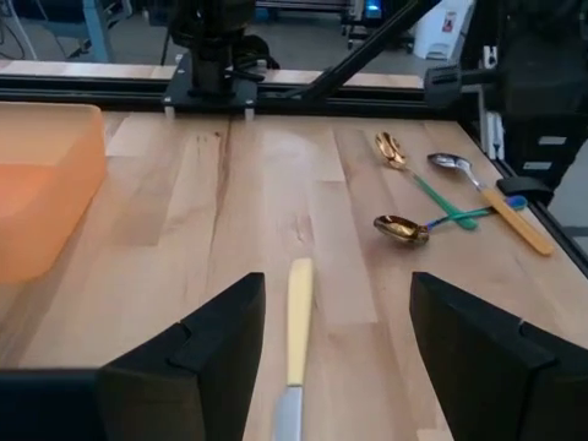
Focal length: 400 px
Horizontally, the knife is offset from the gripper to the left.
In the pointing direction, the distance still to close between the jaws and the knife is 9.6 centimetres.
